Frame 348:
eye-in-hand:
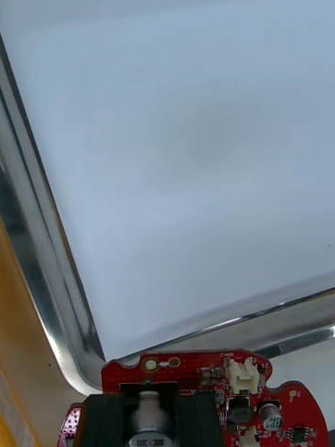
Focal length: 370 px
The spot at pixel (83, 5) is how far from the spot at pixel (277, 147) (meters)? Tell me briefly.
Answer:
About 0.129 m apart.
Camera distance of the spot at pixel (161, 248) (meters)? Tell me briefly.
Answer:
Roughly 0.225 m.
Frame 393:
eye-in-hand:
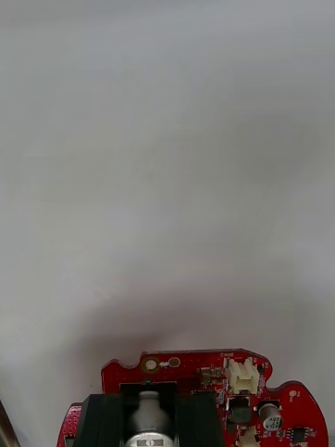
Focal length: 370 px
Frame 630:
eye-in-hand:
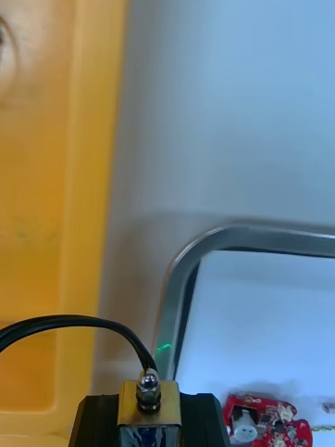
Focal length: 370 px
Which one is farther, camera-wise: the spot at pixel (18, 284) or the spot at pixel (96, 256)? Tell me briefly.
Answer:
The spot at pixel (18, 284), I'd say.
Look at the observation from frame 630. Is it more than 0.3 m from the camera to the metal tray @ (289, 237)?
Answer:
nope
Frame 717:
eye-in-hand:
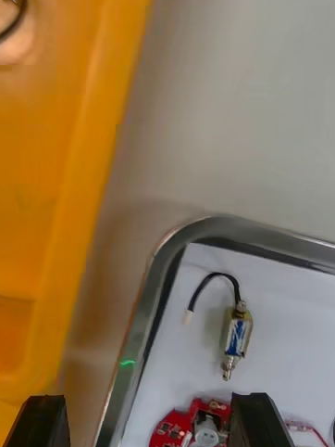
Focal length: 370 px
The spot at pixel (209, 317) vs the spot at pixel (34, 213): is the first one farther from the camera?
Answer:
yep
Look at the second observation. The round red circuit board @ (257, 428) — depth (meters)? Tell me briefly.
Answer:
Estimated at 0.125 m.
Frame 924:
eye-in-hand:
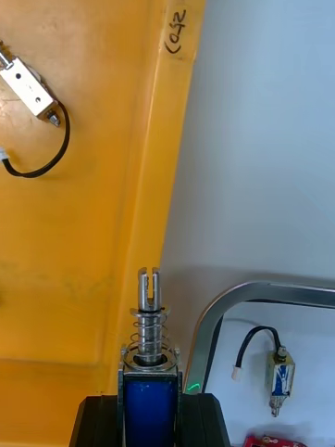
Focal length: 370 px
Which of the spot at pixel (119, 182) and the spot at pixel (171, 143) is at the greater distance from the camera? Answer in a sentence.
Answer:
I'd go with the spot at pixel (119, 182).
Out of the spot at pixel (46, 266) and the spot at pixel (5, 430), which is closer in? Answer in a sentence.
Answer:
Pretty sure it's the spot at pixel (5, 430).
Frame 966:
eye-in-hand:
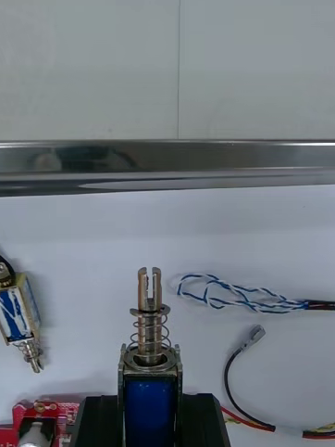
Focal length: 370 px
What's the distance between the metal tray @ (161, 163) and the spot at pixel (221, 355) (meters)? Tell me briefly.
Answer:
roughly 0.124 m
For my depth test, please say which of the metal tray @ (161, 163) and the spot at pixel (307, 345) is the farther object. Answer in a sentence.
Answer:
The farther one is the spot at pixel (307, 345).
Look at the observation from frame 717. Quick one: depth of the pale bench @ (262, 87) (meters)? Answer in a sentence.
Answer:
I'd say 0.214 m.
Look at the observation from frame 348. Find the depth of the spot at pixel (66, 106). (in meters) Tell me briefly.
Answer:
About 0.184 m from the camera.
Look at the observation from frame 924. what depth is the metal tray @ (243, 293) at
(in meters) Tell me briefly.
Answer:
Looks like 0.223 m.
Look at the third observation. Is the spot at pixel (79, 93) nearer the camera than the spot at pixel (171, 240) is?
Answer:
yep
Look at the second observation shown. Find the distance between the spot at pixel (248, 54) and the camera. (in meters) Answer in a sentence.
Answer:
The camera is 0.113 m from the spot at pixel (248, 54).
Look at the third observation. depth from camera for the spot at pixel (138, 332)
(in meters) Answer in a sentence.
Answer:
The depth is 0.240 m.
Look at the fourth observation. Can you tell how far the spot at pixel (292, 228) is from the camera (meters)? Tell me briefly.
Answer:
Approximately 0.240 m.
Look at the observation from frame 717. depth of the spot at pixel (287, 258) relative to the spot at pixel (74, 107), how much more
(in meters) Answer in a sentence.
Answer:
The spot at pixel (287, 258) is 0.044 m farther back.
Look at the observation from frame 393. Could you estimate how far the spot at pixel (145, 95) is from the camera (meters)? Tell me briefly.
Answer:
Close to 0.110 m.
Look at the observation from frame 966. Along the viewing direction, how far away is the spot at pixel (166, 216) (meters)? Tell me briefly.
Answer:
Approximately 0.182 m.
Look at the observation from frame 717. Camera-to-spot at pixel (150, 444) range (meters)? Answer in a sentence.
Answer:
Its depth is about 0.265 m.
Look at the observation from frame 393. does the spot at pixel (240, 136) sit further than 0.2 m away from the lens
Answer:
nope
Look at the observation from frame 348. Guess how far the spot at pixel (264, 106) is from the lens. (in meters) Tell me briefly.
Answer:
0.210 m, roughly.
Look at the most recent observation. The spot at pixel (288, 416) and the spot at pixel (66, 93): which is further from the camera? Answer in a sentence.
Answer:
The spot at pixel (288, 416) lies farther out.
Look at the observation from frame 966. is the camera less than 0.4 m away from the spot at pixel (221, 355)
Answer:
yep
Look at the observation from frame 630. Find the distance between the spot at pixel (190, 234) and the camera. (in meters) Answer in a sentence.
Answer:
It's 0.222 m away.
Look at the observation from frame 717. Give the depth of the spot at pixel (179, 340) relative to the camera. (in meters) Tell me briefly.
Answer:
Close to 0.245 m.
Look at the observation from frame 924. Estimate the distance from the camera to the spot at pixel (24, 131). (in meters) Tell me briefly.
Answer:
Depth: 0.209 m.
